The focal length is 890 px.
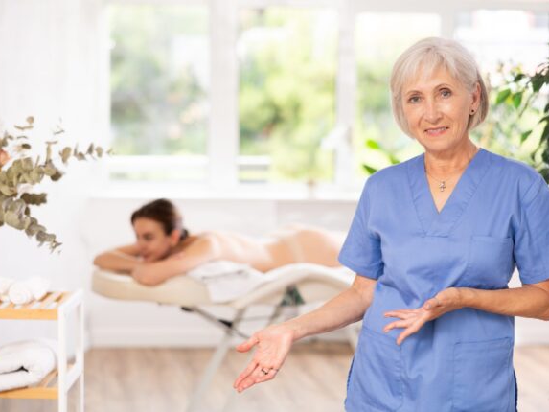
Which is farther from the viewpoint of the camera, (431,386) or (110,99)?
(110,99)

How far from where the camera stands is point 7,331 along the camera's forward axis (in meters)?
3.60

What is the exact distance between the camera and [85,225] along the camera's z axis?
15.4ft

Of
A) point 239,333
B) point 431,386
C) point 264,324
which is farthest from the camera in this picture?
point 264,324

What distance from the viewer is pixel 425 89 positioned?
149 centimetres

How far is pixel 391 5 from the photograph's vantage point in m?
4.98

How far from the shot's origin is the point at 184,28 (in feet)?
16.5

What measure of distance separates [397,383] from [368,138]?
367cm

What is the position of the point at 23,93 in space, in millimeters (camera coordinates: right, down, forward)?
(-1065, -478, 3767)

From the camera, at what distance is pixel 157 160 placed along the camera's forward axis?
512 cm

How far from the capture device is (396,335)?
153 centimetres

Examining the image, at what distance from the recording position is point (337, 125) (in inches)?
199

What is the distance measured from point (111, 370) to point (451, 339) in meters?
3.04

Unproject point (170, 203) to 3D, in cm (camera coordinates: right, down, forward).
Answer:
(-46, -1, 395)

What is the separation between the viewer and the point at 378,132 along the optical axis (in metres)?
5.12

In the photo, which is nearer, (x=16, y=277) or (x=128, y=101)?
(x=16, y=277)

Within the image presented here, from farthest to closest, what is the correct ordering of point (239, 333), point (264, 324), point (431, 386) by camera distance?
point (264, 324) → point (239, 333) → point (431, 386)

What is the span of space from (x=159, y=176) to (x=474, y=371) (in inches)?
150

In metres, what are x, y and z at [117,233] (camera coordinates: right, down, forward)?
(-0.84, 0.15, 4.75)

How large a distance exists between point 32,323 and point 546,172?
94.8 inches

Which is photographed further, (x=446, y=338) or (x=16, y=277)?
(x=16, y=277)

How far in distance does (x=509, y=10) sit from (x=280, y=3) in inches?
50.9

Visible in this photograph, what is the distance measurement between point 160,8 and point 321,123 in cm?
111
